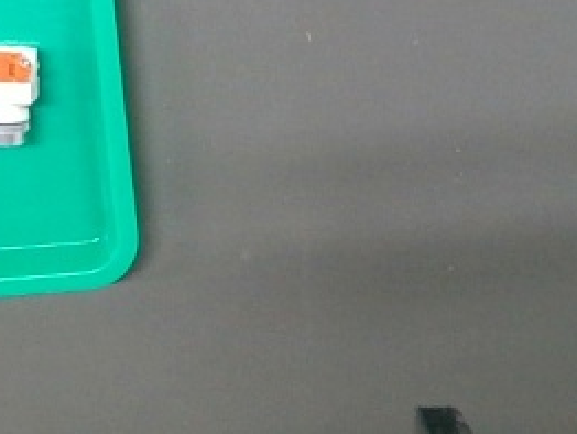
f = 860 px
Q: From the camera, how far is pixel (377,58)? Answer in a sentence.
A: The distance between the lens and pixel (377,58) is 22.8 inches.
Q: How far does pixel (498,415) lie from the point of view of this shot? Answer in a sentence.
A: The z-distance from the camera to pixel (498,415) is 26.5 inches.
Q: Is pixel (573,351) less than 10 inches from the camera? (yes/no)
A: no
